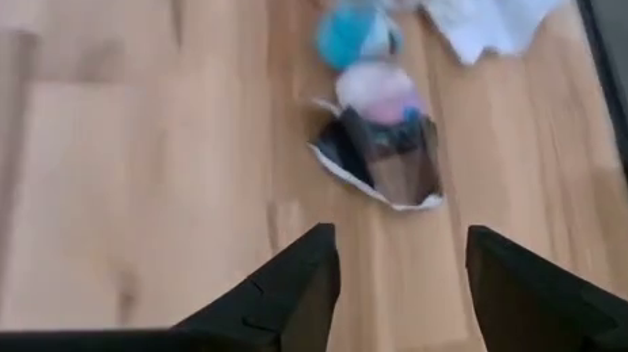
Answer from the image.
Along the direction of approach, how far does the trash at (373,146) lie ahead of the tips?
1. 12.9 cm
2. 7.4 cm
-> 1.
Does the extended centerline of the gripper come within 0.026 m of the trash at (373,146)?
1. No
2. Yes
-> 2.
